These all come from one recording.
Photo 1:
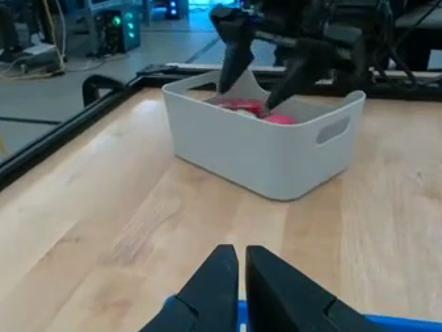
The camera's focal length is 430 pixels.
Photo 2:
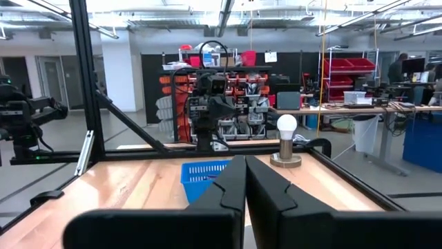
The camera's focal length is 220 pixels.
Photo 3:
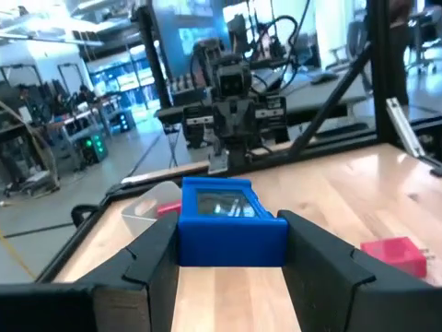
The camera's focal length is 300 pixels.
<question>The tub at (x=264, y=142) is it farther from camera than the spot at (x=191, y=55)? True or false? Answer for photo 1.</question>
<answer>false</answer>
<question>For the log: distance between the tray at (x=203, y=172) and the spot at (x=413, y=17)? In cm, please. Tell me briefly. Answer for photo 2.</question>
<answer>It's about 596.4 centimeters.</answer>
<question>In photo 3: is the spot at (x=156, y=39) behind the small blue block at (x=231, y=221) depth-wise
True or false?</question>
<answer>true</answer>
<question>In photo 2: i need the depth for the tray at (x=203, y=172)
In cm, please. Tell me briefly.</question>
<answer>Close to 56.8 centimeters.</answer>
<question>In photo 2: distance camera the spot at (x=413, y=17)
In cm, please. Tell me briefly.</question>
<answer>Estimated at 447.2 centimeters.</answer>
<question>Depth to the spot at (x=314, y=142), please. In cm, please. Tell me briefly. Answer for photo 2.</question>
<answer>I'd estimate 79.1 centimeters.</answer>
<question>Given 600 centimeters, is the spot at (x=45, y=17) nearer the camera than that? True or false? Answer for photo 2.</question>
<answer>true</answer>
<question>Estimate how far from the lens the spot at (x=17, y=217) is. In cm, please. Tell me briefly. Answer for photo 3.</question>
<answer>Its depth is about 340.5 centimeters.</answer>
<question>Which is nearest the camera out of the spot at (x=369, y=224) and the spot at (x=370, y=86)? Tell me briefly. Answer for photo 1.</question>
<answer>The spot at (x=369, y=224), it seems.</answer>
